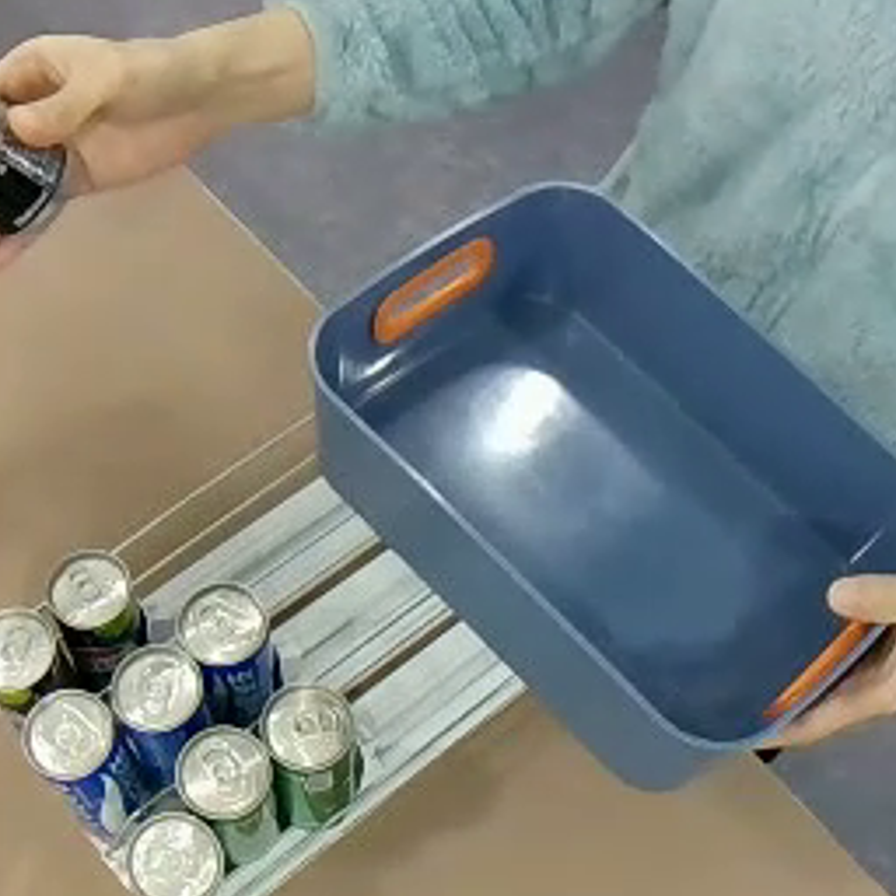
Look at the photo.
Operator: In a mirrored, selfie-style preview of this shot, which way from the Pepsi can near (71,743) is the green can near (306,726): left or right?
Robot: Left
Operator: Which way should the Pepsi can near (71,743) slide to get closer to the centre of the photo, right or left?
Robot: Right
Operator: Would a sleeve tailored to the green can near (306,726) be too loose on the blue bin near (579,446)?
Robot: No
